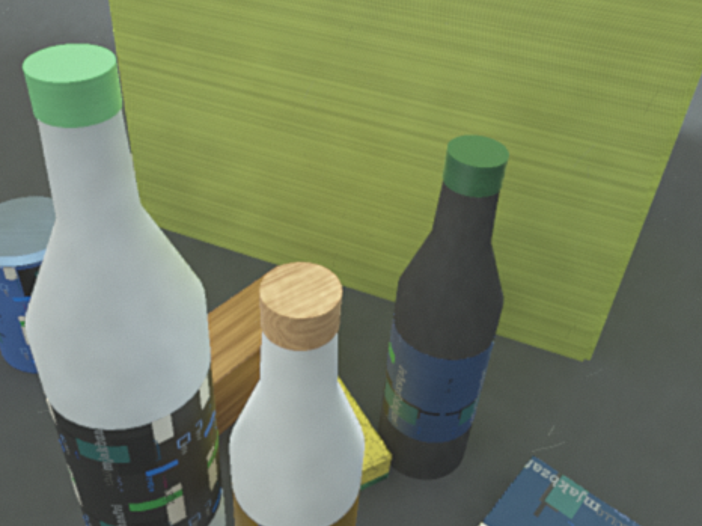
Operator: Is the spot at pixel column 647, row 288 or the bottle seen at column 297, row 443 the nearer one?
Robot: the bottle seen at column 297, row 443
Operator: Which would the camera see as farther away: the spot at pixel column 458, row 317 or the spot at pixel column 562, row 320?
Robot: the spot at pixel column 562, row 320
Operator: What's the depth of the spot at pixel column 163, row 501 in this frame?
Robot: 13.8 inches
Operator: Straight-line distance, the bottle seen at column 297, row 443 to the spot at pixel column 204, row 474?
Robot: 3.9 inches
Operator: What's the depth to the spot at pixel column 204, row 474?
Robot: 14.4 inches
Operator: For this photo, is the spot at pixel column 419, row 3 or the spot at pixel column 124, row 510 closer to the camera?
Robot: the spot at pixel column 124, row 510
